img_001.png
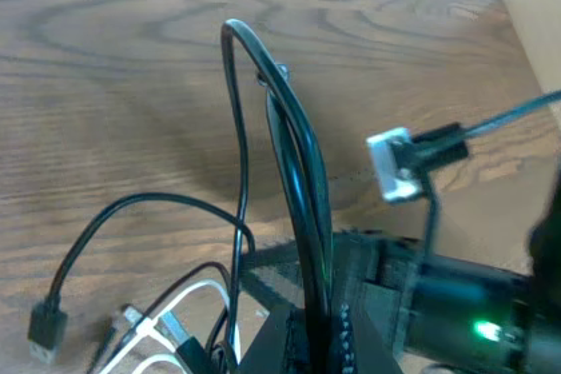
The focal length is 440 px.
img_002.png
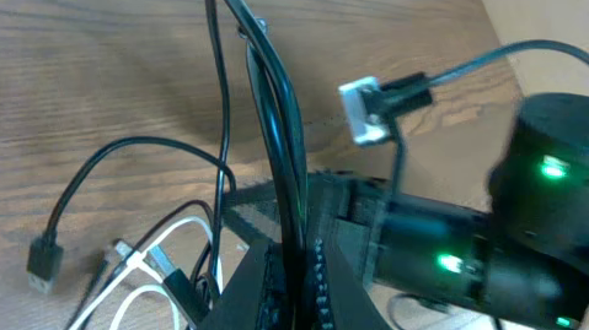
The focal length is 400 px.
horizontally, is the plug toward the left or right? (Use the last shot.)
left

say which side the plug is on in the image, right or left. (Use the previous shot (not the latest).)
left

